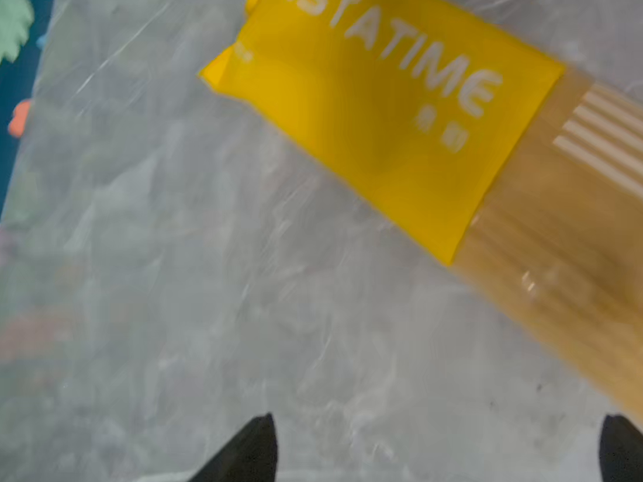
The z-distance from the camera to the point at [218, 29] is 10 in.
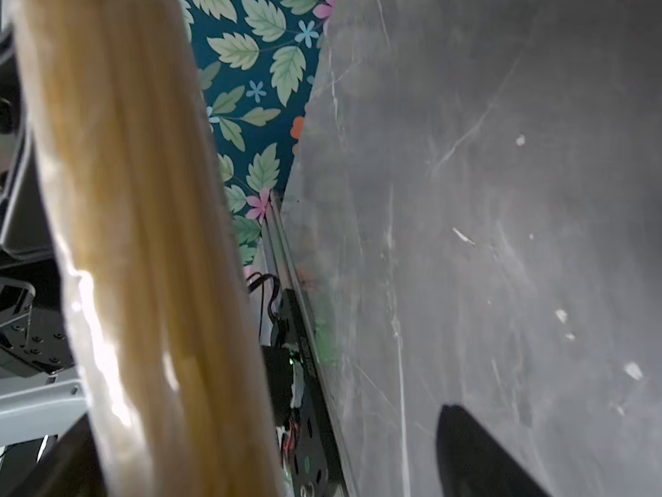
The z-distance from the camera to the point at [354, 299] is 13 in.
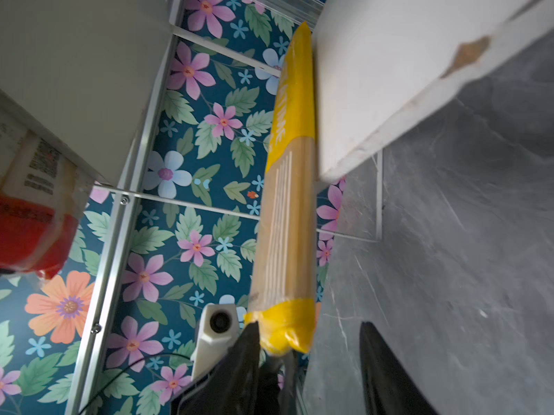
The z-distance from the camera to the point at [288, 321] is 5 in.
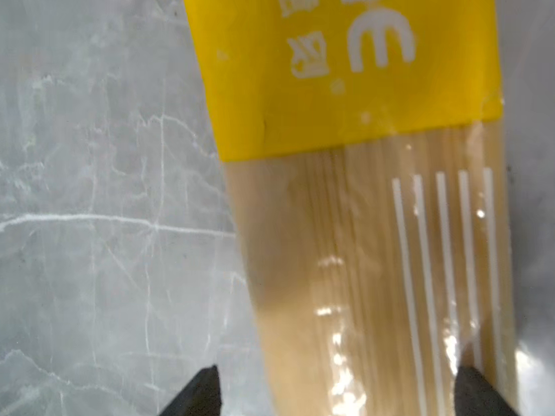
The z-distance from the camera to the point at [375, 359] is 4 in.
